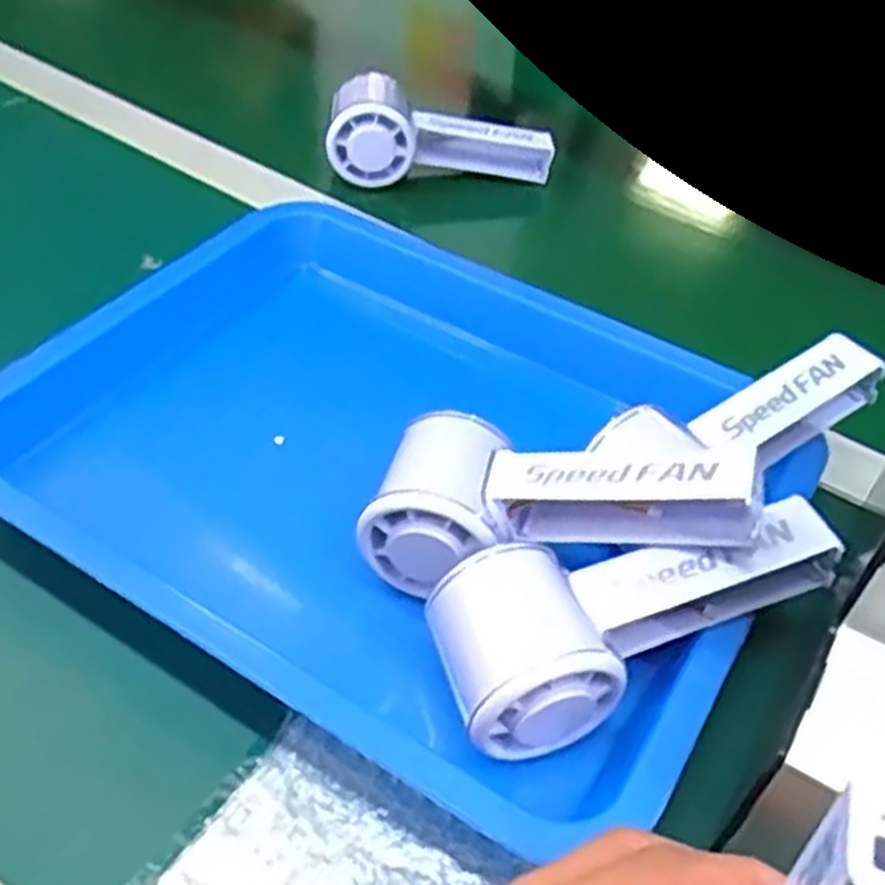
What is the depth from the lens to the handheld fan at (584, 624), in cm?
34.9
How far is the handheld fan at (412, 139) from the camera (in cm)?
64.8
